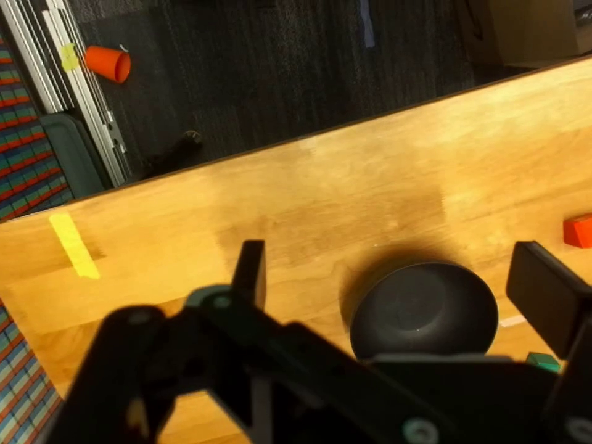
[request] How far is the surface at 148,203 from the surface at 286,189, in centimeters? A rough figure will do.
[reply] 16 cm
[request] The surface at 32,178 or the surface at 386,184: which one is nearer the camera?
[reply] the surface at 386,184
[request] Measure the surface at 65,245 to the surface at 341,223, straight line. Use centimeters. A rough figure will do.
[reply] 32 cm
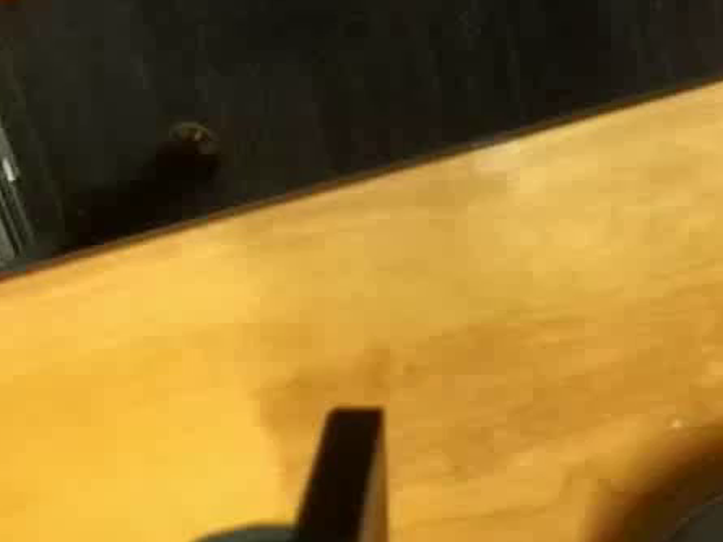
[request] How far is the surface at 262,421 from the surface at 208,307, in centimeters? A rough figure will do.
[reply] 6 cm
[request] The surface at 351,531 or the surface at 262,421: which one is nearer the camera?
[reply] the surface at 351,531
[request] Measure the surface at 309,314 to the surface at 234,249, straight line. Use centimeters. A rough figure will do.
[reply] 4 cm
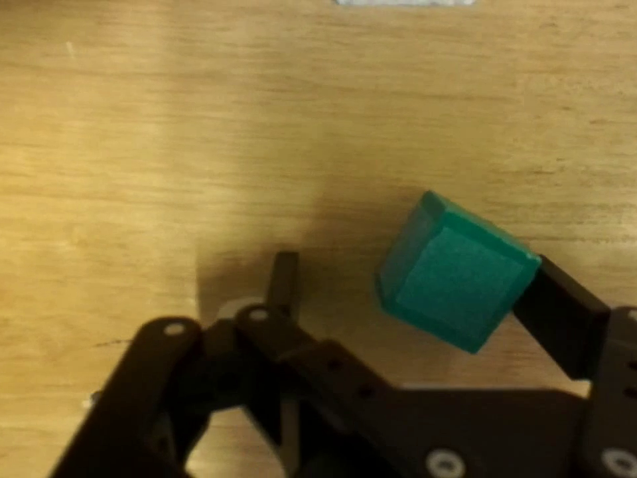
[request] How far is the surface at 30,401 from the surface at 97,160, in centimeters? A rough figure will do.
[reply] 9 cm
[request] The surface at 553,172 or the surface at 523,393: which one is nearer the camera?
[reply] the surface at 523,393
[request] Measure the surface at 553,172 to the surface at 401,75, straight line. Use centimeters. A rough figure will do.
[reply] 6 cm
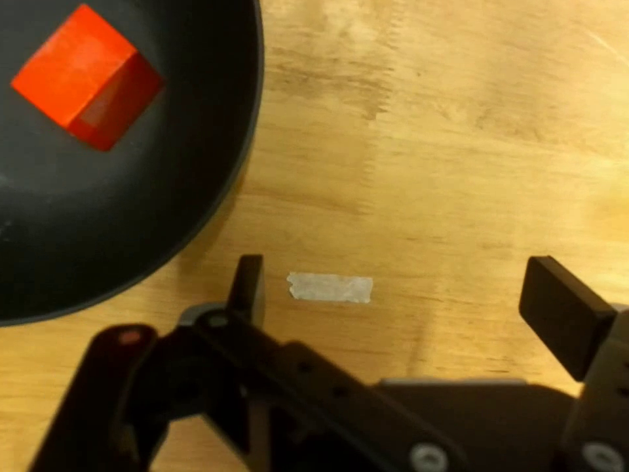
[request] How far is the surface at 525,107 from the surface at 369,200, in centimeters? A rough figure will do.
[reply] 9 cm
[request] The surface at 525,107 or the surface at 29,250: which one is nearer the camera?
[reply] the surface at 29,250
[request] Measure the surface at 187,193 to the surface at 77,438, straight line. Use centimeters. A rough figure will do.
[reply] 12 cm
